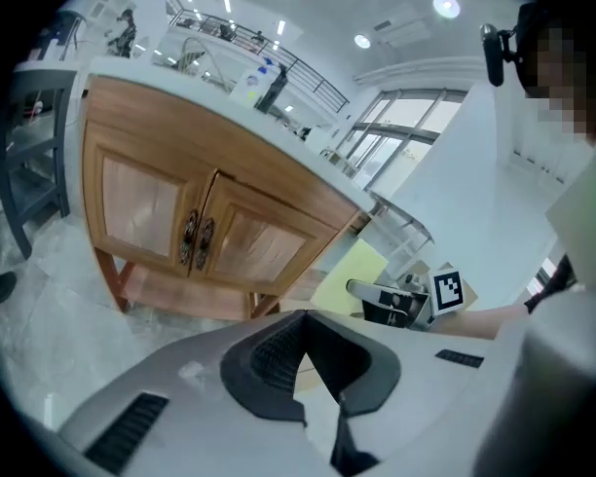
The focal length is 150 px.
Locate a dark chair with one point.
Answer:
(31,145)

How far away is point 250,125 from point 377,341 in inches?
10.03

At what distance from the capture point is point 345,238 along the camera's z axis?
1873mm

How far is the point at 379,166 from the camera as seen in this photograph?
3.03 metres

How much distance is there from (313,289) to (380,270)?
0.71m

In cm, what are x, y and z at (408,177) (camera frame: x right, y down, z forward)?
(190.5, -105.8, 207.6)

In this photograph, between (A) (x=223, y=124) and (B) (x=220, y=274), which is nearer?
(A) (x=223, y=124)

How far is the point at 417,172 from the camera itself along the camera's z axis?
1.95 m

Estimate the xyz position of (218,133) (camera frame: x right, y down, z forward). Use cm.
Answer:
(-11.1, -14.5, 16.5)

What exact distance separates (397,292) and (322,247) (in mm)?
200

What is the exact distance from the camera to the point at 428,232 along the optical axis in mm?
1267

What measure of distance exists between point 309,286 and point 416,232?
5.402ft

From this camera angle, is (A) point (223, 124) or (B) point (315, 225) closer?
(A) point (223, 124)

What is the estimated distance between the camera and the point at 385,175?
286.6 cm

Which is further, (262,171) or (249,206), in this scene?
(249,206)

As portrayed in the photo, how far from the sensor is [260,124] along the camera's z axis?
0.17 m

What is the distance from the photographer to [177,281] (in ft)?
1.62

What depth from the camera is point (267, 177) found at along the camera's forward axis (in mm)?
225
